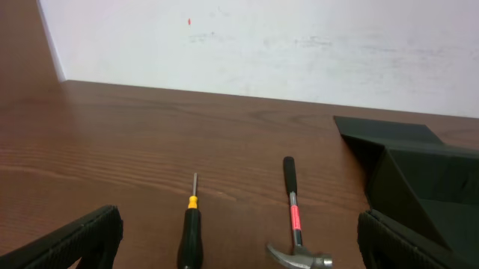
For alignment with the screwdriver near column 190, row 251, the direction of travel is left.
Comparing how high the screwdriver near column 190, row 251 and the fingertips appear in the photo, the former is lower.
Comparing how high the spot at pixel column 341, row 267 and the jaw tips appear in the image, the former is lower.
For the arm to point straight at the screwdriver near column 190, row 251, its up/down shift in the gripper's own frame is 14 cm down.
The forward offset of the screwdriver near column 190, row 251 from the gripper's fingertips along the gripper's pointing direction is 9 cm.
